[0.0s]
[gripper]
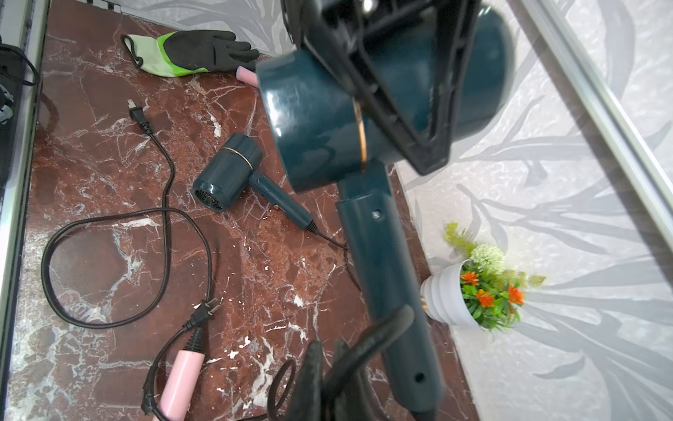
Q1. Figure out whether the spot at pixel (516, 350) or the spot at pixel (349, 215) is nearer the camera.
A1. spot at pixel (349, 215)

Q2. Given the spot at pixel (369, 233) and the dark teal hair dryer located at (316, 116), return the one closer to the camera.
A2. dark teal hair dryer located at (316, 116)

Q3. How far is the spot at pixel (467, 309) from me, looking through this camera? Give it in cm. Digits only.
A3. 47.1

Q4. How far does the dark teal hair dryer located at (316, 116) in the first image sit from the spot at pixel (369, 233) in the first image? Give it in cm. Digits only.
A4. 6.2

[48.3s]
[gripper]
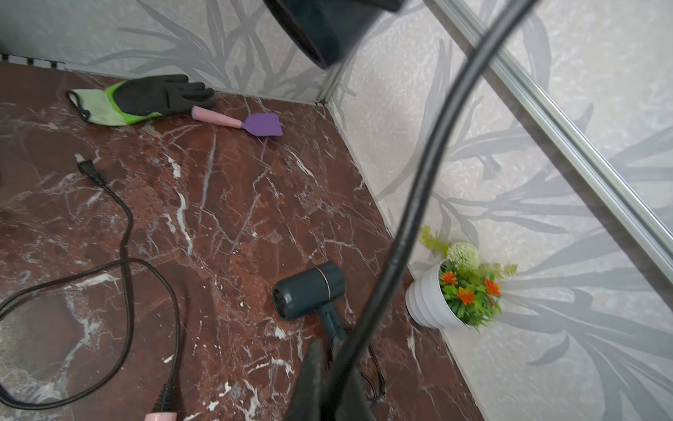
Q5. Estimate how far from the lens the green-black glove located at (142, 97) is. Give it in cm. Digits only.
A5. 45.8

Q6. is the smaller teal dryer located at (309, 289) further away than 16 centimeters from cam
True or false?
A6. true

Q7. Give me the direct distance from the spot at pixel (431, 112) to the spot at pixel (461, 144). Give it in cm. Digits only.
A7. 10.2

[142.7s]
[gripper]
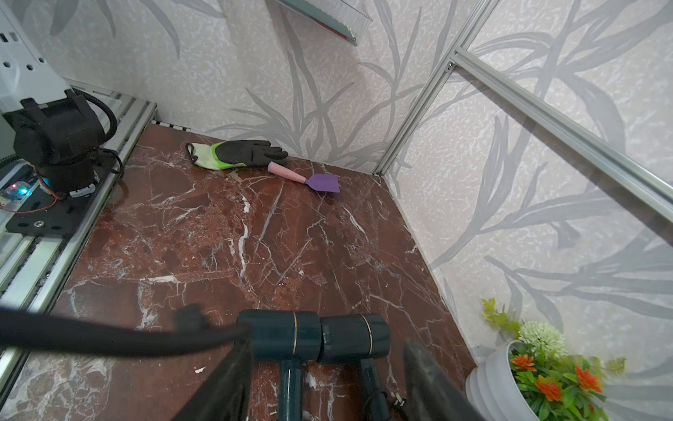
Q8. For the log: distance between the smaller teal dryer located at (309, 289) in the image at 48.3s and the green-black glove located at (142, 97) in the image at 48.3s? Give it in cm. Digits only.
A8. 46.8

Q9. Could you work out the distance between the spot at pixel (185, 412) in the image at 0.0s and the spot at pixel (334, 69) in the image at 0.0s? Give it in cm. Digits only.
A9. 37.9

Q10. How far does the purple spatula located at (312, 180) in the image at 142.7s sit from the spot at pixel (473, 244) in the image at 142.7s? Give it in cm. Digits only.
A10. 42.8

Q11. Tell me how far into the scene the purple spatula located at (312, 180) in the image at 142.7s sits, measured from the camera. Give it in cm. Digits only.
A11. 67.3

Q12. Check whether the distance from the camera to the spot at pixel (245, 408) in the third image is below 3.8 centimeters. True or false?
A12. false

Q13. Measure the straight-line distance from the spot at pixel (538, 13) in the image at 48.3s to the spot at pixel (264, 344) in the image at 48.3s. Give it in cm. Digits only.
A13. 68.4

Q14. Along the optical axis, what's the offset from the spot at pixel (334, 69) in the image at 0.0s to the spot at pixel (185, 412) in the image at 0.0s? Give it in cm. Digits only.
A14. 18.5

